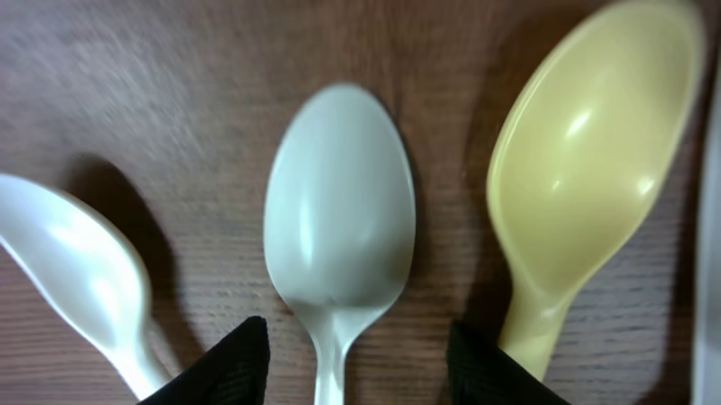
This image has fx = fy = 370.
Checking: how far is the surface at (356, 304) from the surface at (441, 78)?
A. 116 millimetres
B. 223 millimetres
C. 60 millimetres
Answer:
C.
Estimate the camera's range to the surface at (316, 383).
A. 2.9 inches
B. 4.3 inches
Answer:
B.
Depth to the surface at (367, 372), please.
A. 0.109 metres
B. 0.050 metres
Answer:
A.
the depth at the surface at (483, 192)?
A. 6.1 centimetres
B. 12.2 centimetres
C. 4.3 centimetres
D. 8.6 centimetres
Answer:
D.
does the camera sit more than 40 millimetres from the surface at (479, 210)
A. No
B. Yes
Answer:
B.
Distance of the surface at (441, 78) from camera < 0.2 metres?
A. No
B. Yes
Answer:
B.
